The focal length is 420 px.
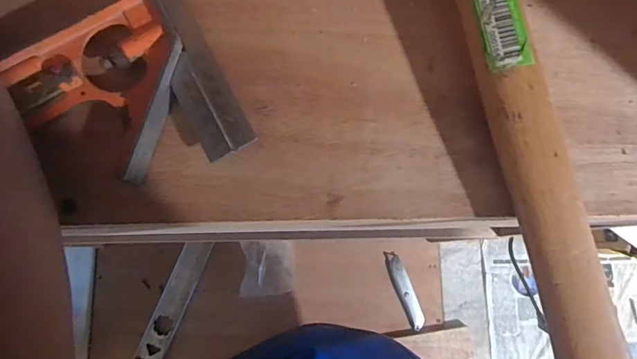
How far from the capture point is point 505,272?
870 mm

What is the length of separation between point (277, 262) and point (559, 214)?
2.425 feet

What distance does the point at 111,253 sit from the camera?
0.913 meters

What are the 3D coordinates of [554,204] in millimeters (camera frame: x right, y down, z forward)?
(97, 10, 174)

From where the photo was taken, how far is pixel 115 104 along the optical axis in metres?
0.199

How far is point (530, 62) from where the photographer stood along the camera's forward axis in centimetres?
17.9

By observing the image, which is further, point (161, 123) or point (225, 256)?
point (225, 256)

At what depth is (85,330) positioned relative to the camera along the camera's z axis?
2.853ft

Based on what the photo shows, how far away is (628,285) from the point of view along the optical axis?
854 mm

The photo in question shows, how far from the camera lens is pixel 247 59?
0.687 feet

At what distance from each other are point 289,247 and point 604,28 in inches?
28.80

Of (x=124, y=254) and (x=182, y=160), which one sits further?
(x=124, y=254)

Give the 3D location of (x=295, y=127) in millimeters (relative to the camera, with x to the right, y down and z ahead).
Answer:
(-11, -25, 206)

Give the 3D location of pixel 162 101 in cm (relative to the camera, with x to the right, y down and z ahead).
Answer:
(-7.4, -3.7, 20.0)

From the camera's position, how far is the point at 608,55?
205mm

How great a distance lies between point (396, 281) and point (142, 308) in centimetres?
52.8

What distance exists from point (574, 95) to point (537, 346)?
31.85 inches

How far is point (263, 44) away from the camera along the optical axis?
212 millimetres

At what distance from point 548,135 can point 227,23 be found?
0.519ft

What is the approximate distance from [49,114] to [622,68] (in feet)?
0.904

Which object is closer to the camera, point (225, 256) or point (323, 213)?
point (323, 213)
